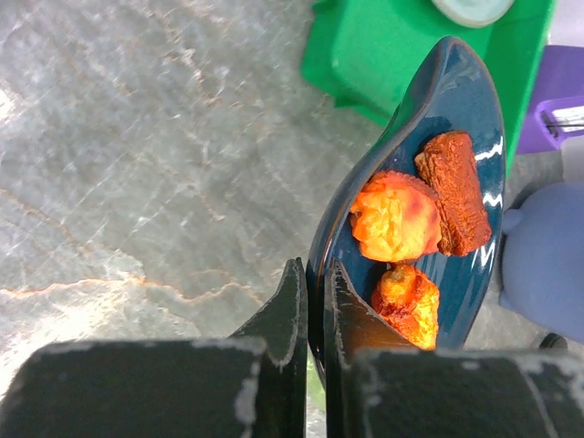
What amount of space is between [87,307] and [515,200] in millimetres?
519

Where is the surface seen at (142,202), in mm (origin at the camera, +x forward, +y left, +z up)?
(255, 93, 11)

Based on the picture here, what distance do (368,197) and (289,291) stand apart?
0.189 ft

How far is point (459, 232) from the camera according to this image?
18.0 cm

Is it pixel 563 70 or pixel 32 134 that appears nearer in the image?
pixel 32 134

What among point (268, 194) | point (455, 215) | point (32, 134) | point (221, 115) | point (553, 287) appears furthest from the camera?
point (553, 287)

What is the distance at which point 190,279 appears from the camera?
11.01 inches

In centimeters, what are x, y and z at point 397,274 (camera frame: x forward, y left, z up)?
(16.9, -4.6, -2.4)

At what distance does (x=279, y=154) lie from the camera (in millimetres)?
304

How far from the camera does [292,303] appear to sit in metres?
0.098

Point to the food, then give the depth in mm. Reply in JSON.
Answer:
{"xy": [396, 219], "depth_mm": 150}

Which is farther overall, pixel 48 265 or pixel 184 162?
pixel 184 162

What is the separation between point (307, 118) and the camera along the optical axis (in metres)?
0.314

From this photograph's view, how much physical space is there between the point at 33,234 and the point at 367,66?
0.273 meters

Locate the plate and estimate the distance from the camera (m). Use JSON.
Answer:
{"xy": [455, 91], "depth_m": 0.176}

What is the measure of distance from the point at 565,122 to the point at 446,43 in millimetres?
338

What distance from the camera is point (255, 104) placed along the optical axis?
0.288 metres

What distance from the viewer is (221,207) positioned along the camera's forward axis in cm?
28.4

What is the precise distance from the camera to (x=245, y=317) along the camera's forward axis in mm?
92
